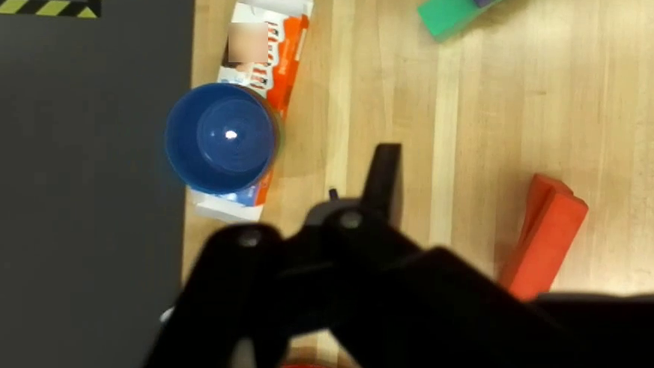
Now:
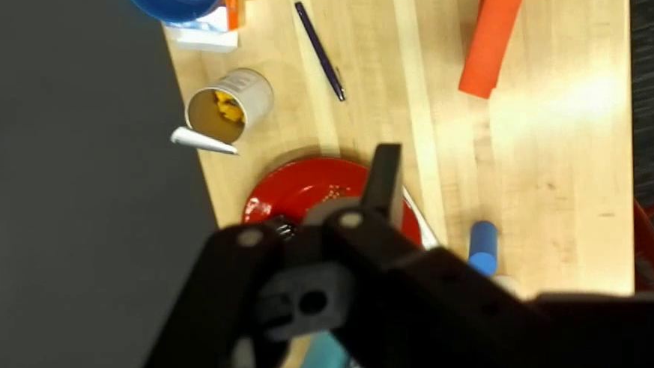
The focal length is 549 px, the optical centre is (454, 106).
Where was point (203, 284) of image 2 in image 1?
on the gripper
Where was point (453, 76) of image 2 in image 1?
hidden
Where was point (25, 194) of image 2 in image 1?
out of view
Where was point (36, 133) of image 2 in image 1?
out of view
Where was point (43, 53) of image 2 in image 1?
[34, 165]
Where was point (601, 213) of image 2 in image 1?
out of view
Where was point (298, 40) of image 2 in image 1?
hidden
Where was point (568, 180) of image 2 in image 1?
out of view
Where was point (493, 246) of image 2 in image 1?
out of view
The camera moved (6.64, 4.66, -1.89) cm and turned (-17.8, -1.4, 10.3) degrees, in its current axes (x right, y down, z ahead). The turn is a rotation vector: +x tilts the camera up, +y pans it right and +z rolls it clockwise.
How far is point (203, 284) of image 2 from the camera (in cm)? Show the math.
Same point in image 1: it moves with the camera, so can't triangulate
Depth ≈ 9.2 cm
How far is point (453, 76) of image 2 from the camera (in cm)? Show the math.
Same point in image 1: hidden, so can't triangulate
Depth ≈ 71.6 cm
